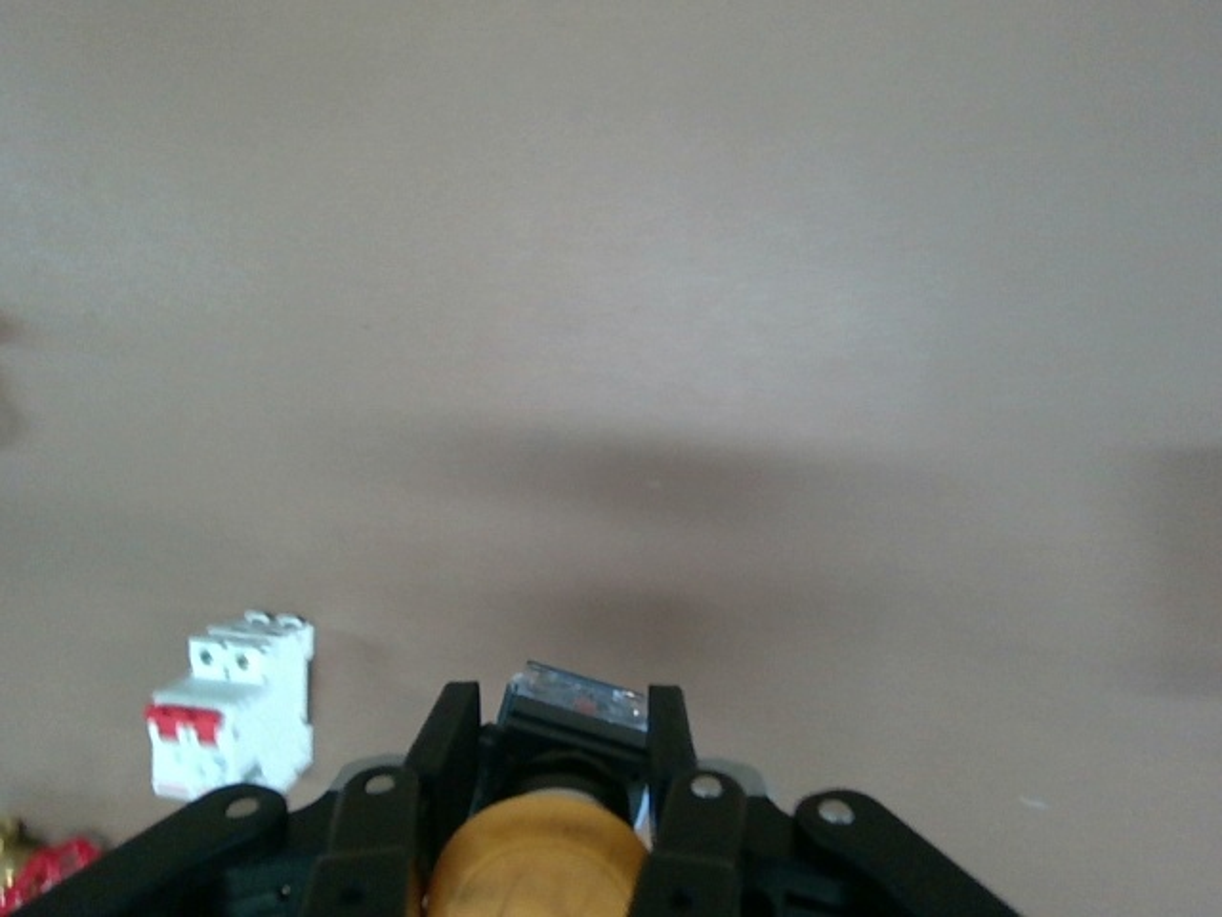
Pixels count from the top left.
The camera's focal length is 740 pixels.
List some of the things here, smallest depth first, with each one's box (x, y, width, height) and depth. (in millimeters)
- red plastic object: [145, 703, 76, 42], 300 mm
- white circuit breaker: [145, 611, 170, 189], 306 mm
- red plastic object: [0, 837, 101, 80], 373 mm

